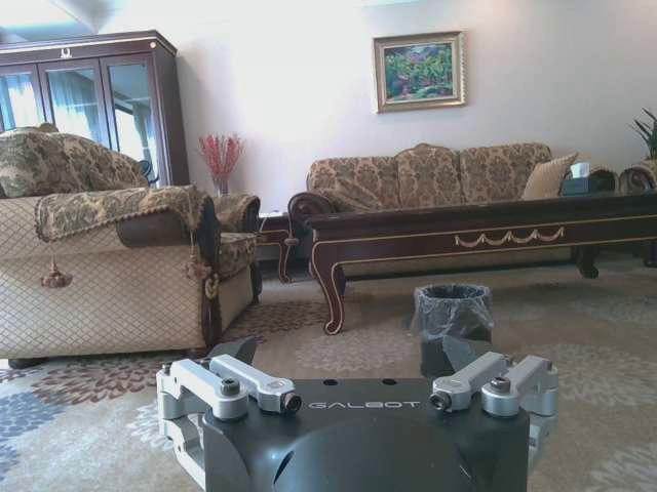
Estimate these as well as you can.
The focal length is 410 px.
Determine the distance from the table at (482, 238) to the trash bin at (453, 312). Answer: 0.66 m
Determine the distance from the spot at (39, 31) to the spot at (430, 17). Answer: 3.46 m
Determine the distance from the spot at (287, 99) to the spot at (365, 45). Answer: 0.84 m
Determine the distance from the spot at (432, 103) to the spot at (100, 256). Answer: 3.08 m
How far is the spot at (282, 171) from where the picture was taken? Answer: 3.74 m
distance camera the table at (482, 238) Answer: 1.69 m
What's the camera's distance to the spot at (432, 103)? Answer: 3.62 m
